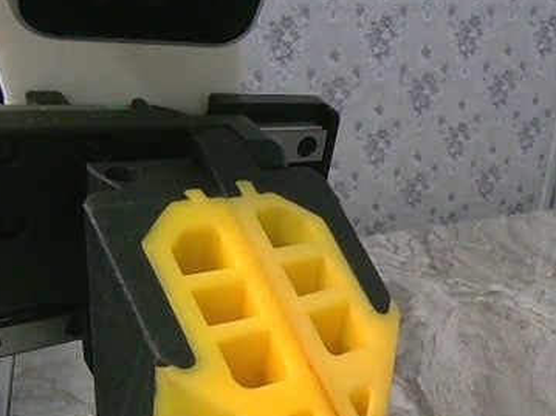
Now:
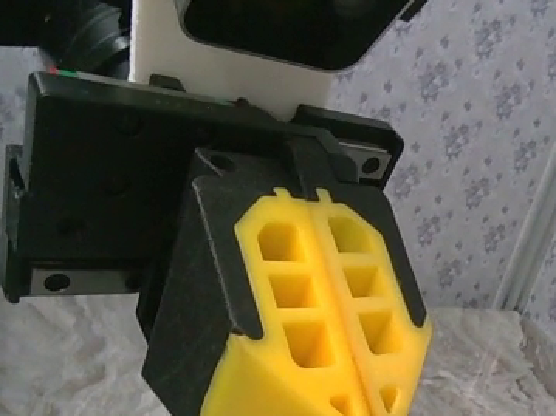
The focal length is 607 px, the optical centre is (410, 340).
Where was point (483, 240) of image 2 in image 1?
[518, 138]
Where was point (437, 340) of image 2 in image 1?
[484, 255]
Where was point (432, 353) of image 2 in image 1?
[481, 268]
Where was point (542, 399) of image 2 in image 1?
out of view
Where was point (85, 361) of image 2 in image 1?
hidden
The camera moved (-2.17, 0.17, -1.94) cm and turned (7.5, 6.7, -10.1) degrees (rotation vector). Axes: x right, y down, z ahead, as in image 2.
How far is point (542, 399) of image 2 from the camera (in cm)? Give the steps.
Same point in image 1: out of view, so can't triangulate
Estimated depth: about 74.0 cm
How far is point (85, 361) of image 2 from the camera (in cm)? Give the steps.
Same point in image 1: hidden, so can't triangulate
Estimated depth: about 56.5 cm
